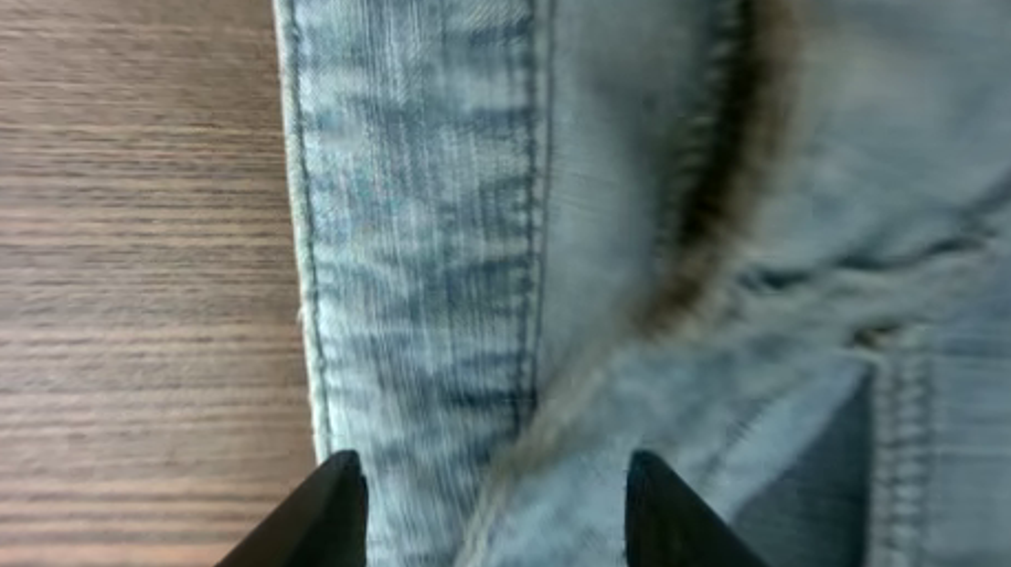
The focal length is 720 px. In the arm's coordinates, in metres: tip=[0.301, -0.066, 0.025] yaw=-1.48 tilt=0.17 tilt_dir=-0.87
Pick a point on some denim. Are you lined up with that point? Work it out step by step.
Denim: pixel (914, 378)
Going straight down, the gripper lands at: (471, 357)
Offset right in the picture ≈ 0.088 m
Offset up in the picture ≈ -0.011 m
Picture right, in the arm's axes = (cos(yaw), sin(yaw)) = (cos(-1.48), sin(-1.48)) = (0.091, -0.996)
Picture up, in the arm's axes = (-sin(yaw), cos(yaw)) = (0.996, 0.091)
Move = offset right × picture right + offset up × picture up = 0.088 × (0.091, -0.996) + (-0.011) × (0.996, 0.091) = (-0.003, -0.089) m
New position = tip + move = (0.301, -0.066) + (-0.003, -0.089) = (0.298, -0.155) m
Length of the move = √((-0.003)² + (-0.089)²) = 0.089 m
Lined up (within 0.02 m)? 0.089 ≥ 0.02, so no
